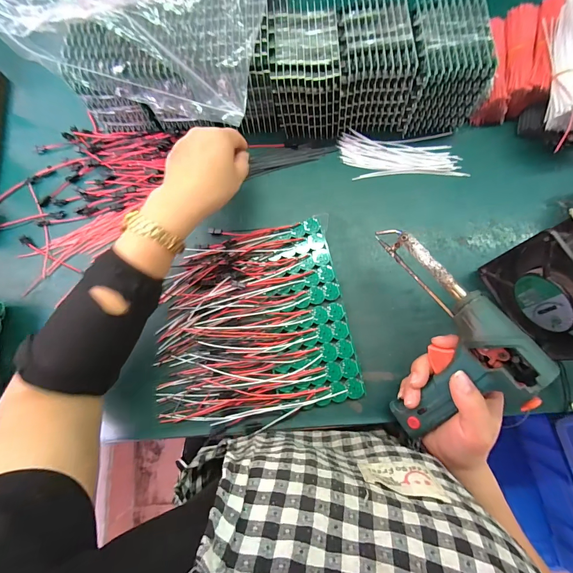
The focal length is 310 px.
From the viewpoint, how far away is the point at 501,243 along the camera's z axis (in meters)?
0.384

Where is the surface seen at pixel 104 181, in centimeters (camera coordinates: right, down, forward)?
(-25.2, -14.5, 43.3)

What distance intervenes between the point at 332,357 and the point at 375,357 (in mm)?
51

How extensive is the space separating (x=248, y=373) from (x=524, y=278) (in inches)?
11.88

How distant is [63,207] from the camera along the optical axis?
430 millimetres

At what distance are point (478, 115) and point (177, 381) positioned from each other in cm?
51.8

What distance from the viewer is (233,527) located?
0.167 metres

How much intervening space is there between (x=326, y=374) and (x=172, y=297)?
0.684 ft

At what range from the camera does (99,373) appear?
301mm

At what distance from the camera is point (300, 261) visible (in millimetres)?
386

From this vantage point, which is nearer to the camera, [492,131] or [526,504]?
[492,131]

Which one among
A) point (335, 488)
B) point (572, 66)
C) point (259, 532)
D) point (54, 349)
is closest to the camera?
point (259, 532)

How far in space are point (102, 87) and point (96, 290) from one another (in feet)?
0.845

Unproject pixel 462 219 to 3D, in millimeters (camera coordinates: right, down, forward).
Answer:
(222, -84, 395)

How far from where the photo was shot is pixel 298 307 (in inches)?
14.65

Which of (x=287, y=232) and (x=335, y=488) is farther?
(x=287, y=232)

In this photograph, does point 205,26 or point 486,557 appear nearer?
point 486,557

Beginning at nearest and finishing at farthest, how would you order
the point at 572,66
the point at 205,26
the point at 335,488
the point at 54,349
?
the point at 335,488
the point at 54,349
the point at 205,26
the point at 572,66

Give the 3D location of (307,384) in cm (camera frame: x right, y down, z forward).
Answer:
(2.3, 10.9, 35.0)

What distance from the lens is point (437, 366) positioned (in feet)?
0.972

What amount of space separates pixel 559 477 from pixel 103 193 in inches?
38.27

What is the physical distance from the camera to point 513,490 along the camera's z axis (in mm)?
769

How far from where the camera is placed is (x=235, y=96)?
34.7 cm
